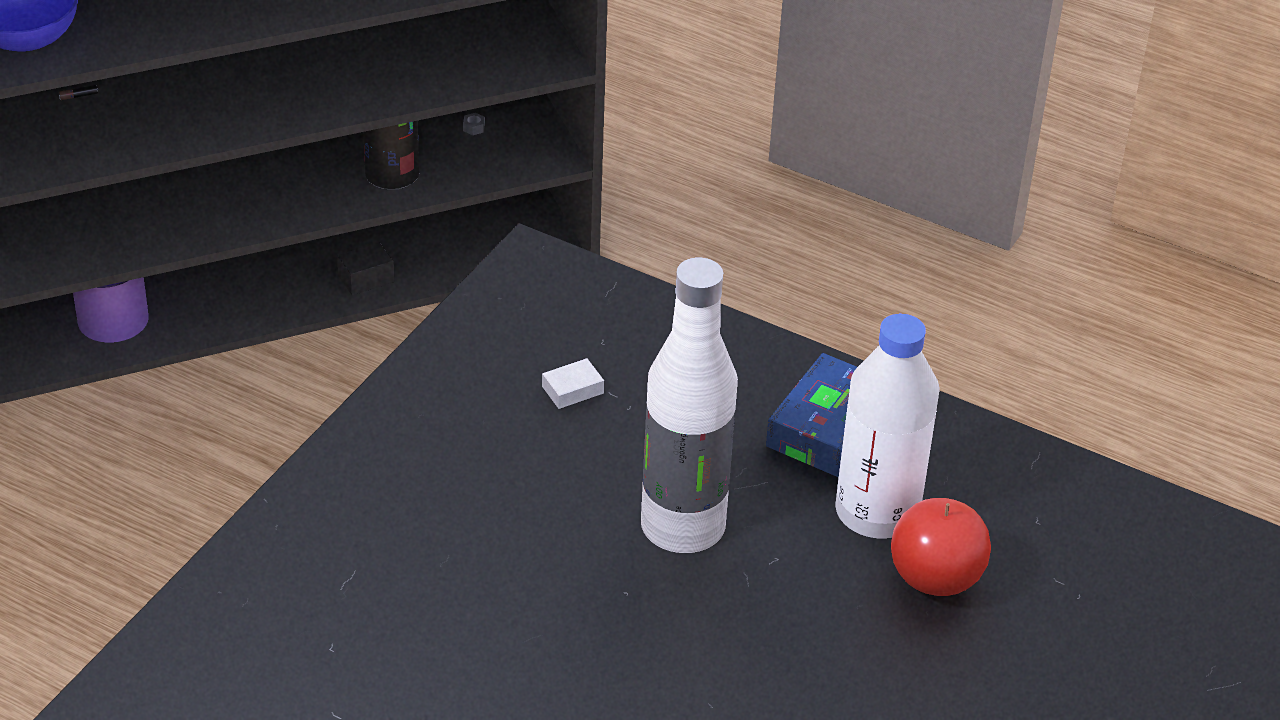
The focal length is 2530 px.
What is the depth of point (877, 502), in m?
1.753
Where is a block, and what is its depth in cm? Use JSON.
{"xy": [573, 383], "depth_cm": 186.2}
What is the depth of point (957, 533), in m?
1.700
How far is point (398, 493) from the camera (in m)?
1.793
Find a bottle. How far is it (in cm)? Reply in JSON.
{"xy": [887, 430], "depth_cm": 170.6}
